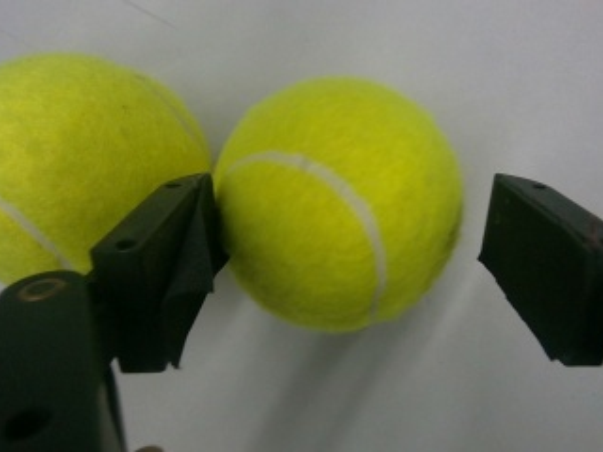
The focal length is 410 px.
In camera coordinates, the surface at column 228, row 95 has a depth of 151 mm.
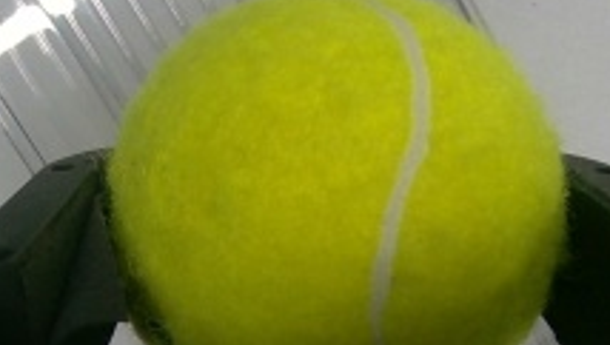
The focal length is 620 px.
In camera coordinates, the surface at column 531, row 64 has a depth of 205 mm.
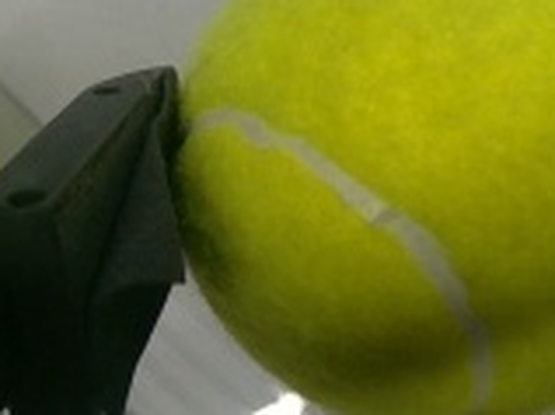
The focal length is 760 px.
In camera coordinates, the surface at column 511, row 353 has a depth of 73 mm.
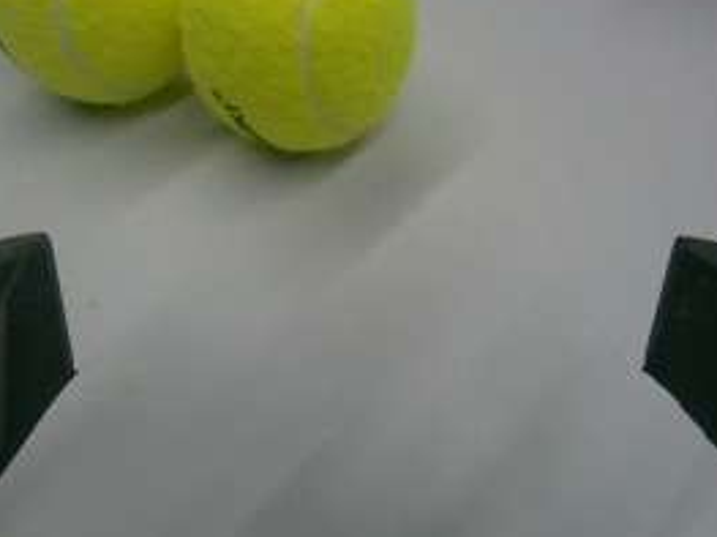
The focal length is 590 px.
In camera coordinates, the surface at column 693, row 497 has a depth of 135 mm.
